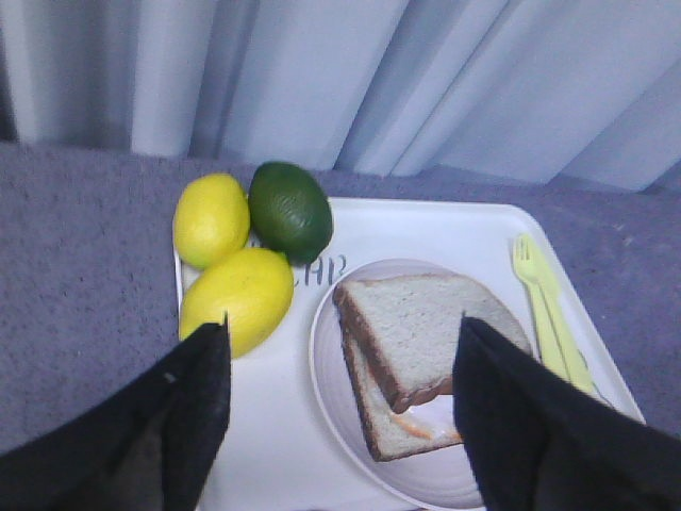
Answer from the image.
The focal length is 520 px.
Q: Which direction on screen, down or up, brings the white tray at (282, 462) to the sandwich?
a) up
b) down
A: a
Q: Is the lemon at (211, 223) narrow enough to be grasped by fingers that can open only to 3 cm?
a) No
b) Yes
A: a
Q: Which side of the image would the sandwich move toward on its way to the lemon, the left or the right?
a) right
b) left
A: b
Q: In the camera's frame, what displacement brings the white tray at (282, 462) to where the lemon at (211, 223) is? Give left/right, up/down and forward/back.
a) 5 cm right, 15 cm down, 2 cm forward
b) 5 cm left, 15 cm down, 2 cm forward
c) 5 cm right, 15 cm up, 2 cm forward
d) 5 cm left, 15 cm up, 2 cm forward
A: d
